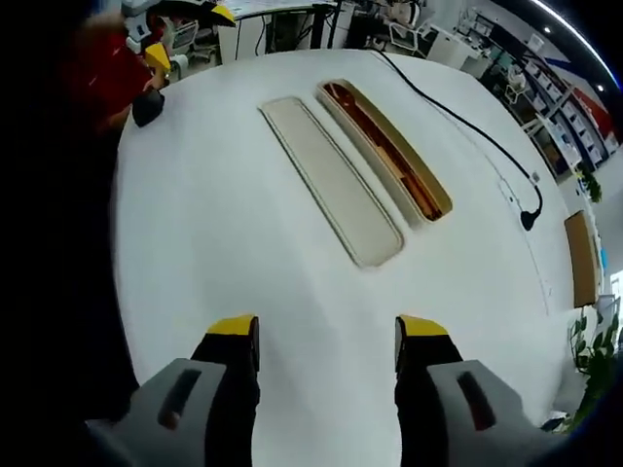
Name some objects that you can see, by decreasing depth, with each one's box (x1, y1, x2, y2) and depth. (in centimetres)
1. beige rectangular box: [317, 80, 453, 228], 19.5 cm
2. beige rectangular box: [260, 97, 403, 268], 18.6 cm
3. white desk: [115, 50, 572, 467], 17.2 cm

